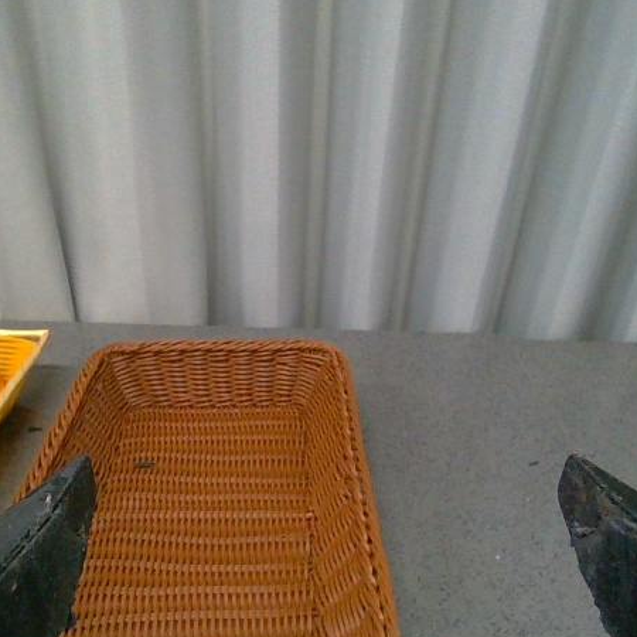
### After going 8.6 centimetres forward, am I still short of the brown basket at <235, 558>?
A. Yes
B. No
A

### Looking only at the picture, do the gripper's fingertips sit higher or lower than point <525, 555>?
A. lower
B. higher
B

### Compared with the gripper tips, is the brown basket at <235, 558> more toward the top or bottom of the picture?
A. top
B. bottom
B

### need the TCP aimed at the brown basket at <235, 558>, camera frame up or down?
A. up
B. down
B

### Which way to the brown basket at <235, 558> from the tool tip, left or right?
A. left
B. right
A

